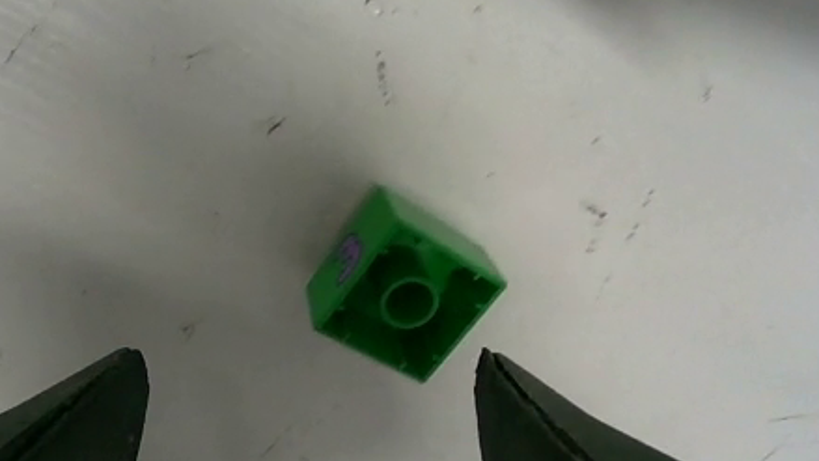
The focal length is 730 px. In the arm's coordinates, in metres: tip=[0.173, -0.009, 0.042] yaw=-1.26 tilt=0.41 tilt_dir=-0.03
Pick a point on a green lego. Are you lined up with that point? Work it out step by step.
Green lego: at (403, 284)
Going straight down, the gripper lands at: (297, 300)
Error right in the image: about 0.024 m
Error up in the image: about 0.006 m
Image right, in the arm's axes = (cos(yaw), sin(yaw)) = (cos(-1.26), sin(-1.26)) = (0.306, -0.952)
Image up, in the arm's axes = (-sin(yaw), cos(yaw)) = (0.952, 0.306)
Move = error right * image right + error up * image up = 0.024 * (0.306, -0.952) + 0.006 * (0.952, 0.306) = (0.013, -0.021) m
New position = tip + move = (0.173, -0.009) + (0.013, -0.021) = (0.186, -0.030) m
Distance to move = sqrt(0.013^2 + (-0.021)^2) = 0.025 m
Lined up (within 0.02 m)? 0.025 >= 0.02, so no
